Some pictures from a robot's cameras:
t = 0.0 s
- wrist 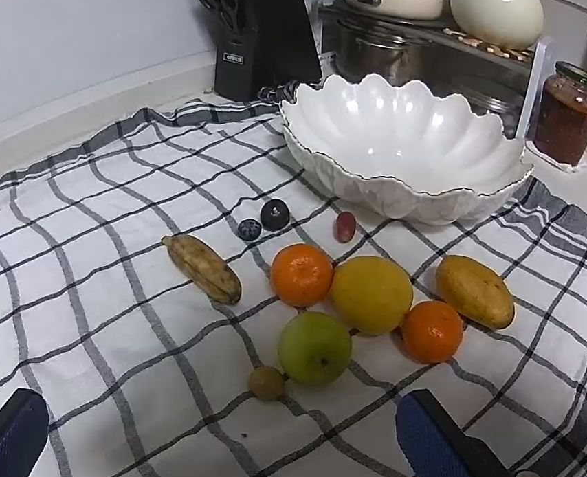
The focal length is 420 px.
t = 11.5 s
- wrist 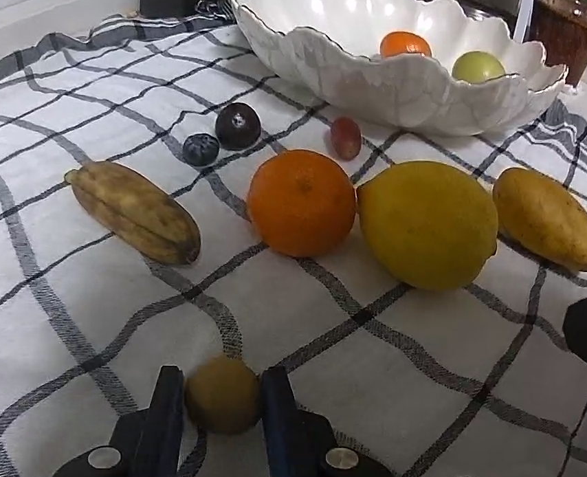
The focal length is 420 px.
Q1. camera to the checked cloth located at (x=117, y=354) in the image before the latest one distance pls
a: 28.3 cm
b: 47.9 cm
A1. a: 28.3 cm

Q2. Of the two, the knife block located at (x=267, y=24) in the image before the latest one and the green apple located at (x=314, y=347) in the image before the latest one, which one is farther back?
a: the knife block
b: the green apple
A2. a: the knife block

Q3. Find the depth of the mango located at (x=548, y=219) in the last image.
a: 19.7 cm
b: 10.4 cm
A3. a: 19.7 cm

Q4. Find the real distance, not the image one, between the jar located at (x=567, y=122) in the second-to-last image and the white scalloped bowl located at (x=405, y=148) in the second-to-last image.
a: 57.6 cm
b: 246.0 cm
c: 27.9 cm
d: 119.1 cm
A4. c: 27.9 cm

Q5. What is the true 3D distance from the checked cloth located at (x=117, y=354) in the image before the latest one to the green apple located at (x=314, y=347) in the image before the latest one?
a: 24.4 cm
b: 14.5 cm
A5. b: 14.5 cm

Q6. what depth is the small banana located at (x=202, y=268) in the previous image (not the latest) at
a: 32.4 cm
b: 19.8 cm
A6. a: 32.4 cm

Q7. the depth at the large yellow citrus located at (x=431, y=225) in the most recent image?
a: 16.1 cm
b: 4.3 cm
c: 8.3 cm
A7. a: 16.1 cm

